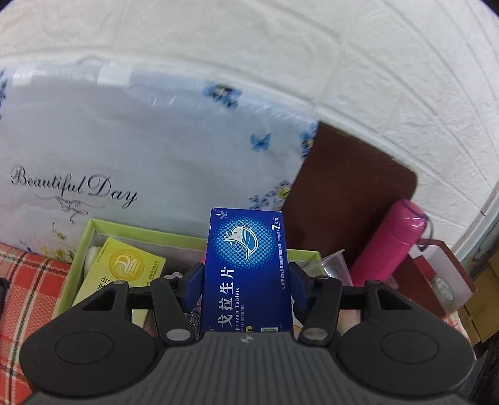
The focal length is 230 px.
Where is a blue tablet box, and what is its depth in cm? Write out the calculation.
Position in the image: (248, 268)
Opposite edges: (204, 271), (286, 268)
Span in the image = √((286 − 204)² + (271 − 268)²) = 82 px
Real span ≈ 5.1 cm
Depth = focal length × real span ÷ span in the image = 230 × 5.1 ÷ 82 = 14.3 cm
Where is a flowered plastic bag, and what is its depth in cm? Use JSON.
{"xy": [125, 150], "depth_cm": 18.2}
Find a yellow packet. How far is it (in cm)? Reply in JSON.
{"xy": [125, 268], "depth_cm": 19.2}
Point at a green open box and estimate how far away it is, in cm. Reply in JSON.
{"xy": [90, 240], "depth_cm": 20.6}
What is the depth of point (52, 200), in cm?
19.4
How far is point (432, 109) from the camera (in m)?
0.220
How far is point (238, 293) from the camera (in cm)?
12.9
